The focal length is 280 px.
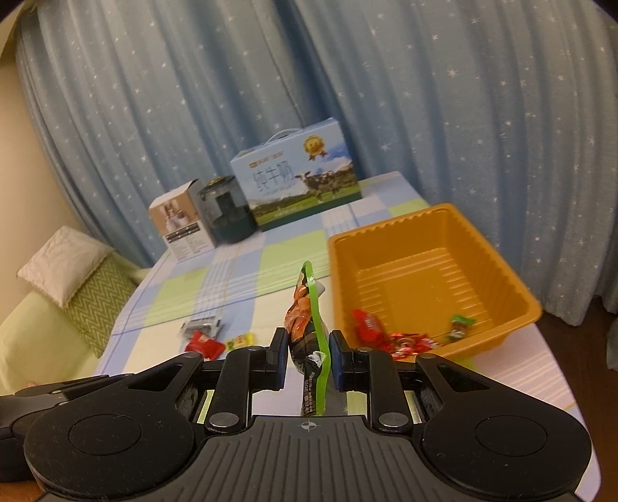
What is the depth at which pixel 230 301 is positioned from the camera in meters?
0.537

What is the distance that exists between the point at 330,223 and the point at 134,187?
1.082 m

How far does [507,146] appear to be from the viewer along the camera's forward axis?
67.5 centimetres

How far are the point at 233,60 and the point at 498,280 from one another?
955mm

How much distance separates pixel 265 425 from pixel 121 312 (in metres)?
0.783

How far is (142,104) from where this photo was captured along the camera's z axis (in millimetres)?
864

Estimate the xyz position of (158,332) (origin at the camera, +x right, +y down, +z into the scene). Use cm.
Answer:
(-31.1, 13.4, 53.5)

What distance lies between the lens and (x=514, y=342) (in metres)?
0.263

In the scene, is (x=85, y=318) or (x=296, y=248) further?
(x=85, y=318)

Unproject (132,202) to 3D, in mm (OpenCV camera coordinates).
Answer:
(-871, -326, 1223)

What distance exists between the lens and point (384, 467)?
4.3 cm

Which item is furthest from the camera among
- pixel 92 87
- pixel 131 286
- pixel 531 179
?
pixel 131 286

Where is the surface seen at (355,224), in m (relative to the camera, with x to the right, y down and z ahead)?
(0.099, -0.092, 0.604)

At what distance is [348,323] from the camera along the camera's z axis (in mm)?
318

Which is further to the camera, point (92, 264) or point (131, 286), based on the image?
point (131, 286)

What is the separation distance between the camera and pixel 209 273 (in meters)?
0.658

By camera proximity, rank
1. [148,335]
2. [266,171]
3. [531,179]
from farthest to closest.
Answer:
1. [531,179]
2. [266,171]
3. [148,335]

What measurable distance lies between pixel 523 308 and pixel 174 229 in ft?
2.547

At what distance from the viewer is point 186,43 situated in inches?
26.76

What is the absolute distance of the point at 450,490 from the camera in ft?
0.114

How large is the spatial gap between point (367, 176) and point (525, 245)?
692 millimetres

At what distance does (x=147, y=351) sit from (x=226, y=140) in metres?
0.728

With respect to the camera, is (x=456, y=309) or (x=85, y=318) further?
(x=85, y=318)
